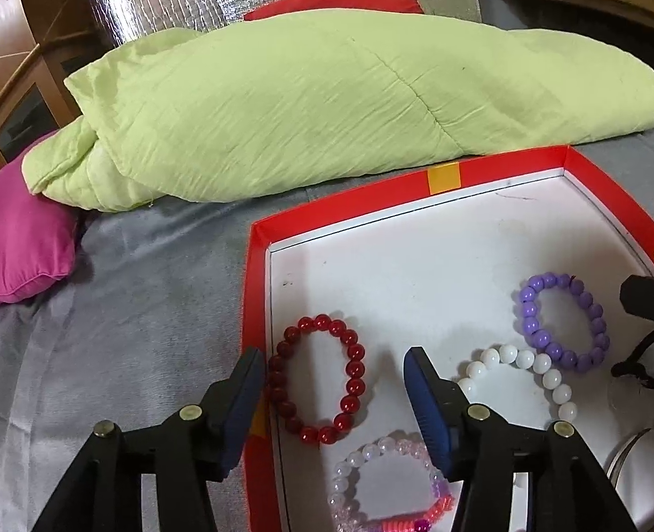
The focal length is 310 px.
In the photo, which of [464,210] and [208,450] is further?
[464,210]

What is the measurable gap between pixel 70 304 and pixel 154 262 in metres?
0.172

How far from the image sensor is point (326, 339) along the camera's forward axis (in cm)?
16.6

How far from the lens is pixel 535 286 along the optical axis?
5.49 inches

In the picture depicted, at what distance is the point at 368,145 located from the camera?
0.240 metres

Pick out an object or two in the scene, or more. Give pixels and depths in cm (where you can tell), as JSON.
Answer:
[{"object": "tray", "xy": [441, 180], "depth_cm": 19.8}, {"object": "red bead bracelet", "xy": [317, 378]}]

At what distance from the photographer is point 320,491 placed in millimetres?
112

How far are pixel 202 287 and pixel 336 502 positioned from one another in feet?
0.612

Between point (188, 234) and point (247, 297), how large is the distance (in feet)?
0.586

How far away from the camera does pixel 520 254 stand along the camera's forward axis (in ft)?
0.531

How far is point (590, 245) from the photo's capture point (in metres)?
0.148

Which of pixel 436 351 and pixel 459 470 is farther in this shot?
pixel 436 351

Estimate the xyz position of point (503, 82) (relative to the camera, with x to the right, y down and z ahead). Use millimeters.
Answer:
(156, -166, 205)

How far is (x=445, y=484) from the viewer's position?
98mm

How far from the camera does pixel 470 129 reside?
23.0 cm

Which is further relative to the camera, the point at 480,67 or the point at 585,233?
the point at 480,67

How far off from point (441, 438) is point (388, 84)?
241 mm

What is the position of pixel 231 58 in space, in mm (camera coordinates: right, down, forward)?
(-79, -173, 203)
